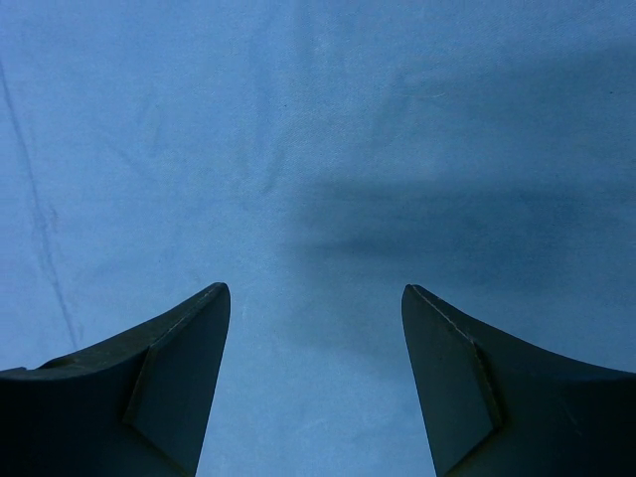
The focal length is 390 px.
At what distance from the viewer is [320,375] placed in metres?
0.212

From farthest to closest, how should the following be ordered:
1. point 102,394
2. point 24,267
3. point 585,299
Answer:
1. point 24,267
2. point 585,299
3. point 102,394

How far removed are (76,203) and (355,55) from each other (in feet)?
0.570

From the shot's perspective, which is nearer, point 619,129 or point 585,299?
point 619,129

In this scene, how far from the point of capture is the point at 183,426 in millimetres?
101

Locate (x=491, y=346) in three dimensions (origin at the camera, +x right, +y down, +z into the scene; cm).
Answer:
(3.7, 2.3, 8.2)

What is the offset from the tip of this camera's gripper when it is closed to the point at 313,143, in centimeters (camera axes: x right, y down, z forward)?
(0.2, -6.0, 2.5)

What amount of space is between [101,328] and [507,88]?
257mm

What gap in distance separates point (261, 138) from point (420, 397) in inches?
4.95

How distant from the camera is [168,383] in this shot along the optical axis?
0.092 metres

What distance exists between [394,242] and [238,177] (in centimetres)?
8.0

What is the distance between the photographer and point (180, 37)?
176 millimetres

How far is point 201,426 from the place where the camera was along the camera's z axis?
0.116m

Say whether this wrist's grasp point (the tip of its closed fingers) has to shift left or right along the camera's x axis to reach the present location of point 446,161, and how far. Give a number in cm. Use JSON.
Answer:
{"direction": "right", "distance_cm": 5.7}

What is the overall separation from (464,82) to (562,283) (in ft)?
0.306

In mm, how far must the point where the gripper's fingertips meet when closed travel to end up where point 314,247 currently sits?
43

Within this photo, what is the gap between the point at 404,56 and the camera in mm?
154

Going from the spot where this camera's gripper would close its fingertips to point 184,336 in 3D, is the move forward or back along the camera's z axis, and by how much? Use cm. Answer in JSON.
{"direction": "back", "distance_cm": 4.7}

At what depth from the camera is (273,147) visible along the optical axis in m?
0.180

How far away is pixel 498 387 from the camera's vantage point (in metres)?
0.068

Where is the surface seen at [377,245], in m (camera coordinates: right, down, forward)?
(0.028, 0.004, 0.181)

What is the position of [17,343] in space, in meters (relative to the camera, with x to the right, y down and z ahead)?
(-0.212, 0.075, 0.274)

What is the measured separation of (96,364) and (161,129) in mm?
147

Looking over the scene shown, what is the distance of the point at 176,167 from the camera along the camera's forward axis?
7.75 inches

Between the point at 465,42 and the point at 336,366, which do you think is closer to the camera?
the point at 465,42

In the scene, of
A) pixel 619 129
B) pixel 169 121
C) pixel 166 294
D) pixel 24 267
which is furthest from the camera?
pixel 24 267

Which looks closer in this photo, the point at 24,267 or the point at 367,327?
the point at 367,327
